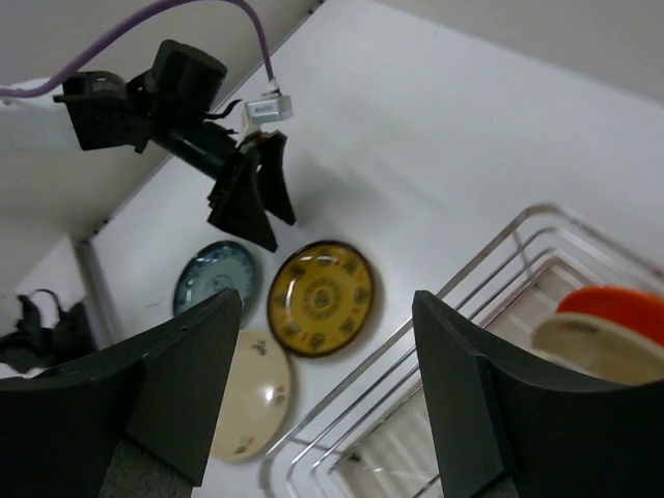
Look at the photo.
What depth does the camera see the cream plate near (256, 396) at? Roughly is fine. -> 0.50 m.
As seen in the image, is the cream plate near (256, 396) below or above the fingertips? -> Below.
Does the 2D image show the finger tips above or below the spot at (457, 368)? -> Above.
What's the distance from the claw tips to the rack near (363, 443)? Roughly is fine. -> 0.30 m.
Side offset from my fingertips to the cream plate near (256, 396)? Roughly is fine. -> 0.10 m to the left.
